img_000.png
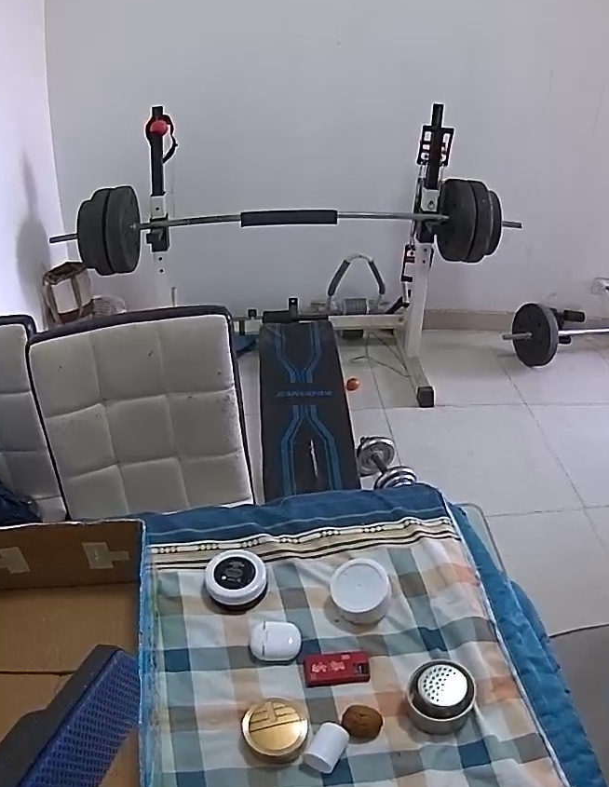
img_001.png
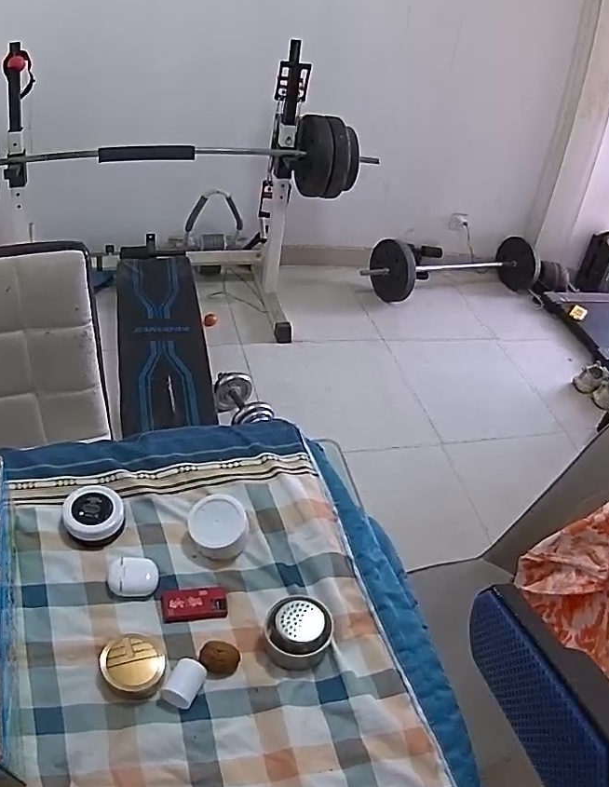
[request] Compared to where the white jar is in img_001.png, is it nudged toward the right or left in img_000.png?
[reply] right
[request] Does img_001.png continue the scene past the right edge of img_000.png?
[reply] yes
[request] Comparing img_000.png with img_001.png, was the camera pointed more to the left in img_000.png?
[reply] yes
